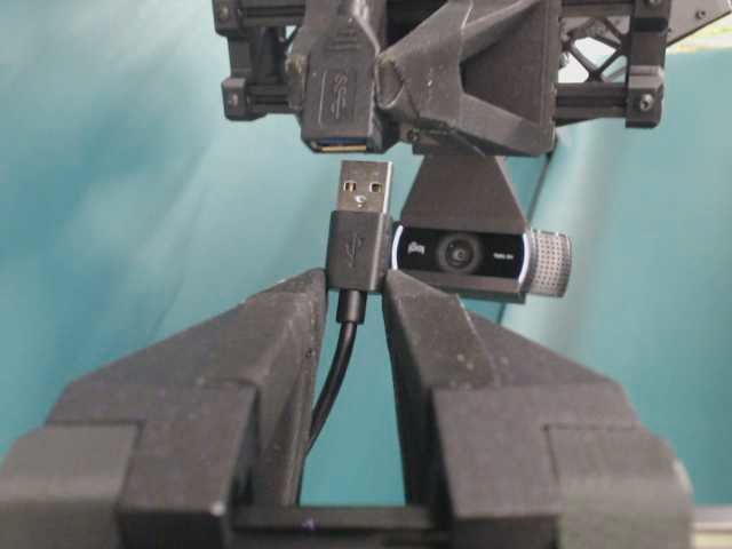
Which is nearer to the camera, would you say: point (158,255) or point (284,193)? point (158,255)
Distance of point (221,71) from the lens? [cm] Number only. 38.2
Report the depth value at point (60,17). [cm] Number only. 29.8
